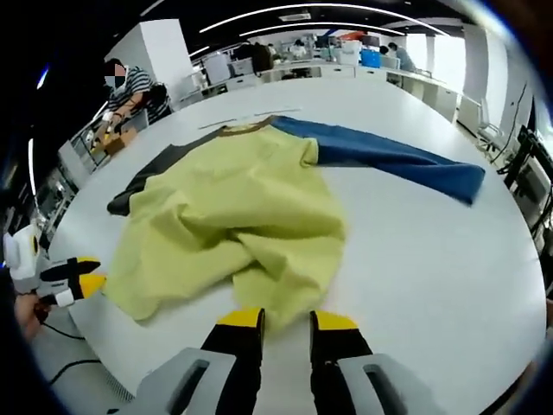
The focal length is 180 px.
What depth would a depth sensor at the camera report for the spot at pixel (337,252) (centimetres)?
Roughly 14.3 centimeters from the viewpoint.
depth of the blue sleeve near (397,160)
Answer in centimetres.
The camera is 19.8 centimeters from the blue sleeve near (397,160).
How far away does the spot at pixel (216,298) sit from the point where this was shot (centimetres)?
The depth is 13.9 centimeters.
More than 30 centimeters between the camera and the spot at pixel (394,181)? Return a boolean.
False
Give me the depth of the spot at pixel (427,226). Answer in centimetres.
14.0 centimeters.
The spot at pixel (319,111) is how far from the camera (centimetres)?
Around 35.0 centimeters.
Tell me the distance between the camera and the spot at pixel (319,303). Answer in centimetres.
Depth: 12.3 centimeters.
how far is the spot at pixel (216,298) from the blue sleeve near (397,160) in real life
Answer in centimetres.
That's roughly 26.1 centimeters.
